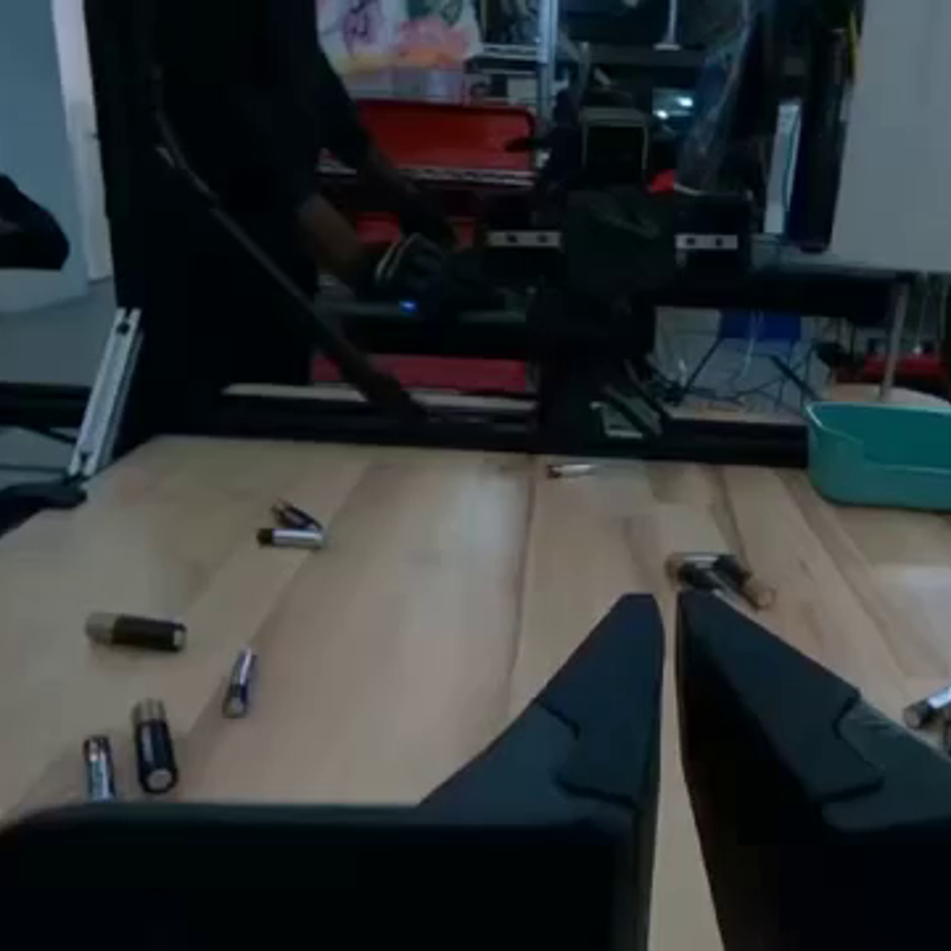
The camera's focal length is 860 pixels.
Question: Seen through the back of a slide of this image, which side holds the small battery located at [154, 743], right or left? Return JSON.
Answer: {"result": "right"}

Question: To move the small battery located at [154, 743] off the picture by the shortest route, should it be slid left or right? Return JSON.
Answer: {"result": "left"}

